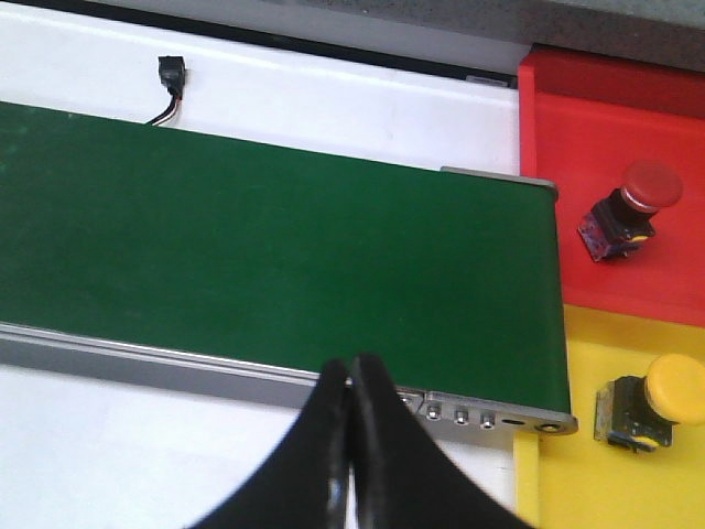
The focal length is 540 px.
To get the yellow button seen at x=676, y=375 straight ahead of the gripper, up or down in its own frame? down
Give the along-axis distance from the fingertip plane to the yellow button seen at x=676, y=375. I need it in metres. 0.150 metres
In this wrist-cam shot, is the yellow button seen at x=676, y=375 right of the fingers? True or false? true
